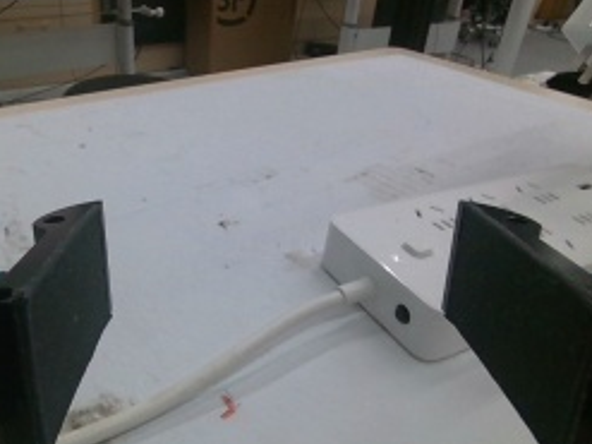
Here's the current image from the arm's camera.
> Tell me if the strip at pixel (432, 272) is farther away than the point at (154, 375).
Yes.
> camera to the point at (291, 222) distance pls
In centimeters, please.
Approximately 33.2 cm.
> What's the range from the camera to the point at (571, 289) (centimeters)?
Approximately 7.8 cm.
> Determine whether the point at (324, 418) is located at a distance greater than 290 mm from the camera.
No.
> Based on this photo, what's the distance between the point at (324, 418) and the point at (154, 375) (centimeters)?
Approximately 7.2 cm.
